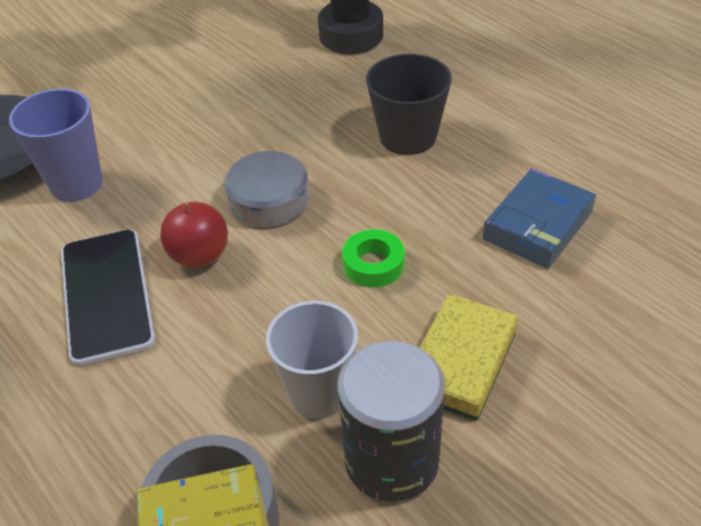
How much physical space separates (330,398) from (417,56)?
415mm

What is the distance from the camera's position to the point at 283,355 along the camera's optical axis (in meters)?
0.68

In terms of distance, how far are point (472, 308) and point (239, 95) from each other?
0.43 metres

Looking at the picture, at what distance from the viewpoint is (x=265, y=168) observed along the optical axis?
851 mm

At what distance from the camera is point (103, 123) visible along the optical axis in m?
0.97

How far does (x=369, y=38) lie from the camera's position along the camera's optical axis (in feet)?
3.39

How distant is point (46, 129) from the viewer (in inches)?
34.42

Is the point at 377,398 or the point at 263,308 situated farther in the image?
the point at 263,308

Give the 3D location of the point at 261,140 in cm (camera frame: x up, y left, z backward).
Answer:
(13.6, 10.0, -93.7)

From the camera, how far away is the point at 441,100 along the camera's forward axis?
0.86m

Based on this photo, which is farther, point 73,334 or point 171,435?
point 73,334

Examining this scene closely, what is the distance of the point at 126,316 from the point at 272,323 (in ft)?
0.57

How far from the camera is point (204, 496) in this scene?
460mm

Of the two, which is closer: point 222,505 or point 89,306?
point 222,505

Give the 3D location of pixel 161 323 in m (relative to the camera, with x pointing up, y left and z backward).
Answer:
(-0.055, 0.172, -0.763)

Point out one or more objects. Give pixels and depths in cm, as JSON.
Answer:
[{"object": "phone", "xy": [105, 297], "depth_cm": 77.6}, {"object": "can", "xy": [266, 189], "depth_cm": 82.9}, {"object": "cup", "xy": [409, 84], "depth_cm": 92.3}]

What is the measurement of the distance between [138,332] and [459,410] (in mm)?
290

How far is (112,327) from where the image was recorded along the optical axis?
0.75 metres
